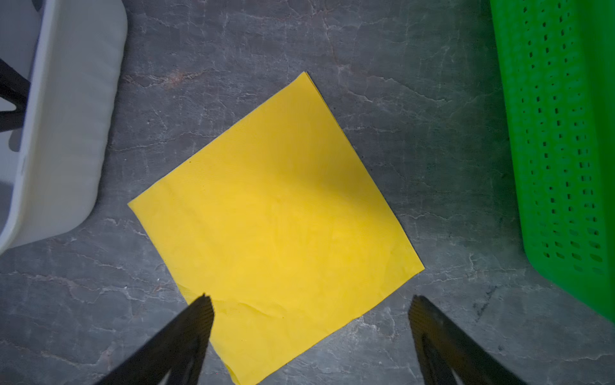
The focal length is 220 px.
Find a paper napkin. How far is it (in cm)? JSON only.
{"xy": [276, 217], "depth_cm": 19.8}
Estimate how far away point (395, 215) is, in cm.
19.6
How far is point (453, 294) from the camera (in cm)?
19.5
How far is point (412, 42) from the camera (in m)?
0.194
